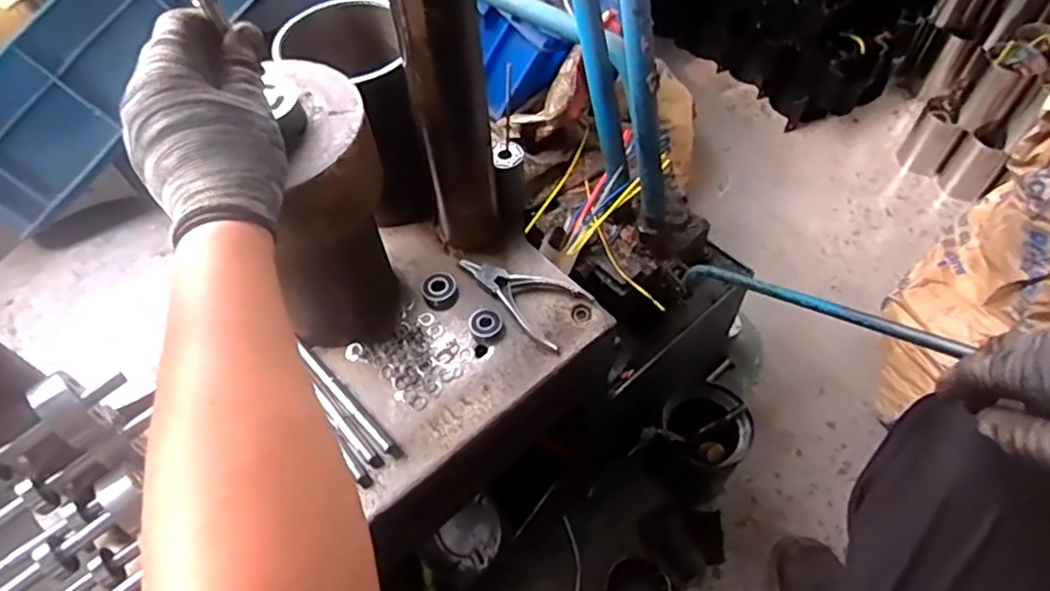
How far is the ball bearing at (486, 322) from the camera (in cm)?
60.6
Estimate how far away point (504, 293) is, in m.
0.617
